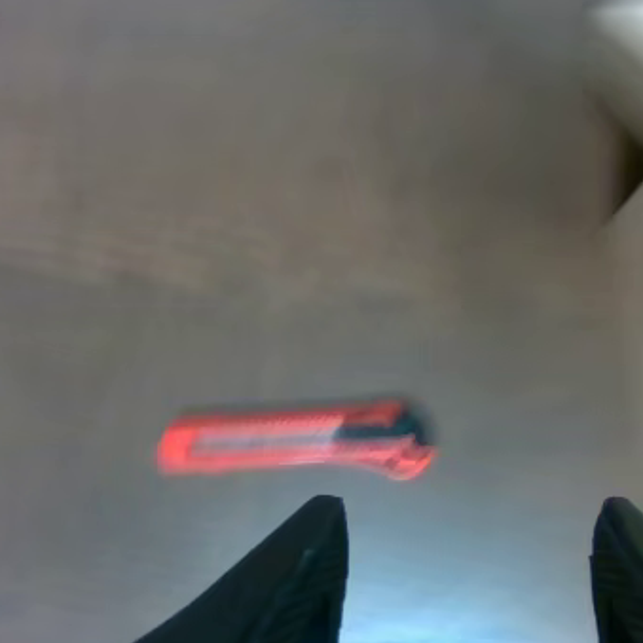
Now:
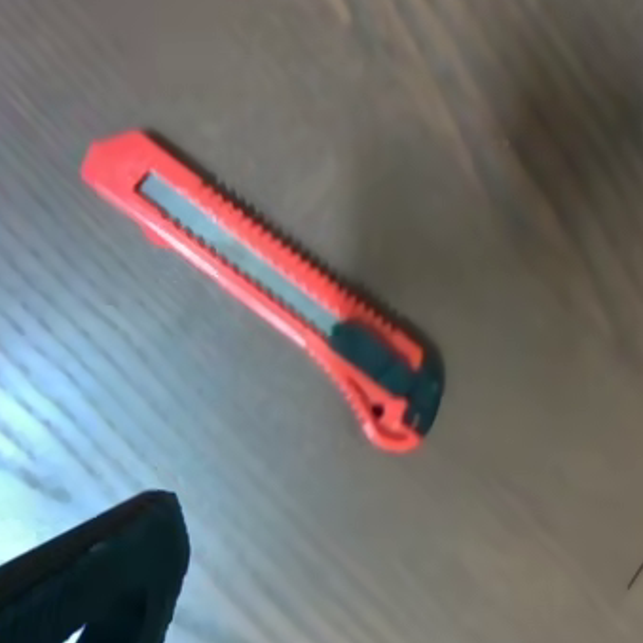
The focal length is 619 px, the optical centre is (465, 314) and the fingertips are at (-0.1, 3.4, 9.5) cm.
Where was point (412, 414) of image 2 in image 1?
[420, 437]
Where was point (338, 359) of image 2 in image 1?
[350, 450]
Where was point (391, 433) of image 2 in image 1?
[413, 460]
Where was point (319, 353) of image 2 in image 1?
[336, 459]
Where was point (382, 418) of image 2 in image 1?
[398, 463]
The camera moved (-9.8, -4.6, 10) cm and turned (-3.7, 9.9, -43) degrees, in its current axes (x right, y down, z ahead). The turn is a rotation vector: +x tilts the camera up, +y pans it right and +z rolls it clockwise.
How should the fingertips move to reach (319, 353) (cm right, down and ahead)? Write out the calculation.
Same point in image 1: (336, 459)
Lens distortion: small
Corrected for the turn = (336, 459) rotated by (3.7, -9.9, 43) degrees = (175, 256)
Disparity in x = 175 - 319 = -144 px
Pixels from centre = 175 - 465 = -290 px
Depth = (focal length × move right - pixels from centre × move ahead) / disparity = (619 × (-9.8) - (-290) × 10) / (-144) = (-6066.2 - (-2900)) / (-144) = -3166.2 / (-144) = 22.0 cm
Right of the camera = (x - centre x) × depth / focal length = (319 - 465) × 22.0 / 619 = -5.2 cm
Down from the camera = (y - centre y) × depth / focal length = (353 - 314) × 22.0 / 619 = 1.4 cm
Offset = (right, down, depth) - fingertips = (-5.2, 1.4, 22.0) - (-0.1, 3.4, 9.5) = (-5.1, -2.0, 12.5) cm
Between the fingers? no
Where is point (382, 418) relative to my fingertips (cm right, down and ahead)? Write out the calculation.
Same point in image 1: (398, 463)
Lens distortion: small
Corrected for the turn = (398, 463) rotated by (3.7, -9.9, 43) degrees = (224, 303)
Disparity in x = 224 - 382 = -158 px
Pixels from centre = 224 - 465 = -241 px
Depth = (focal length × move right - pixels from centre × move ahead) / disparity = (619 × (-9.8) - (-241) × 10) / (-158) = (-6066.2 - (-2410)) / (-158) = -3656.2 / (-158) = 23.1 cm
Right of the camera = (x - centre x) × depth / focal length = (382 - 465) × 23.1 / 619 = -3.1 cm
Down from the camera = (y - centre y) × depth / focal length = (418 - 314) × 23.1 / 619 = 3.9 cm
Offset = (right, down, depth) - fingertips = (-3.1, 3.9, 23.1) - (-0.1, 3.4, 9.5) = (-3.0, 0.5, 13.6) cm
Between the fingers? no
